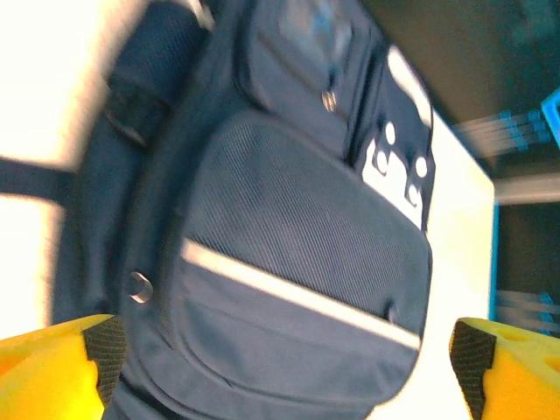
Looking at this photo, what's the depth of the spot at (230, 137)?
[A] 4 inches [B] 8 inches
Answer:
B
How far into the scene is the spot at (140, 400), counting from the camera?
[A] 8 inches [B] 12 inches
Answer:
A
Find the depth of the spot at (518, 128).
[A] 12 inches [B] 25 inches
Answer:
B
